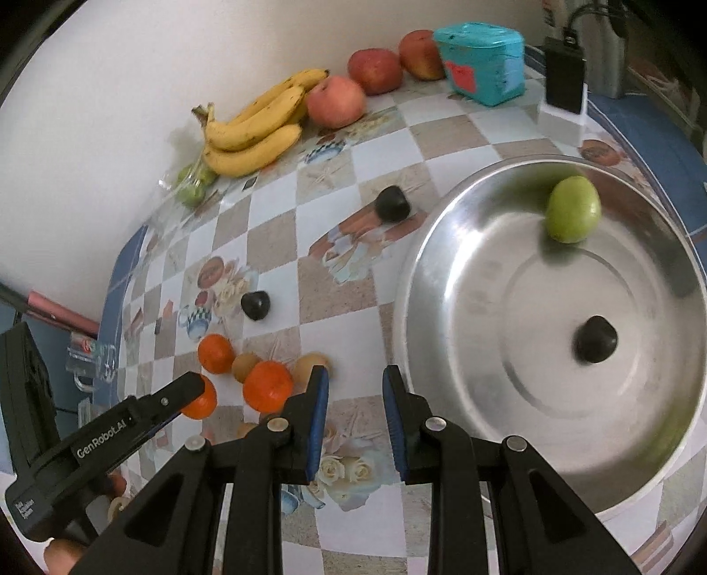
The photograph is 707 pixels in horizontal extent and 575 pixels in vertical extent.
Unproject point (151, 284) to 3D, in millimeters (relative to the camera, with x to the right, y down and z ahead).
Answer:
(-338, -33, 367)

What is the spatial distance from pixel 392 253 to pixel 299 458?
0.162 m

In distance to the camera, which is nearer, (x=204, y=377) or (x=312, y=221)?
(x=204, y=377)

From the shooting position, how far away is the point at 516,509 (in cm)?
4.4

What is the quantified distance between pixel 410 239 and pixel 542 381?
0.137 meters

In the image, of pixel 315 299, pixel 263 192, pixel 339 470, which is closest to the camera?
pixel 339 470

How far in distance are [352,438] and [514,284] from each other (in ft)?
0.489

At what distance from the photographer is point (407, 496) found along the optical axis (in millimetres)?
139

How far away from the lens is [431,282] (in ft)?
0.529

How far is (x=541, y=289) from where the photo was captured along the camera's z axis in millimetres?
145

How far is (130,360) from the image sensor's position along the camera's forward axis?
348mm

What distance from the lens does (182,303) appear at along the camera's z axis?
307 millimetres

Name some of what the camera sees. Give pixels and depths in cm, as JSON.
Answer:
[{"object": "metal bowl", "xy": [423, 248], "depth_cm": 15.6}]

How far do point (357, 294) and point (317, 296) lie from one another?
1.38 inches

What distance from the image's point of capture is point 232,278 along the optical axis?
272mm

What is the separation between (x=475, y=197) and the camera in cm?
15.7

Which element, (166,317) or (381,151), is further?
(166,317)

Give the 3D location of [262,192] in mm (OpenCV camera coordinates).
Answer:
(-108, -136, 296)
